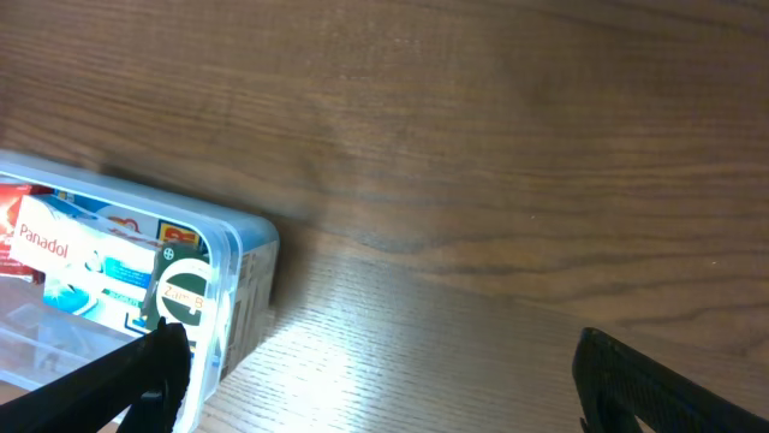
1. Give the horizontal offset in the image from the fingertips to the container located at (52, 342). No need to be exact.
Best guess: 27 centimetres to the left.
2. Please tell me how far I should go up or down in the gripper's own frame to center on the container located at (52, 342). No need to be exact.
Shift 16 centimetres down.
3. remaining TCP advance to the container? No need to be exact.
Still 17 centimetres.
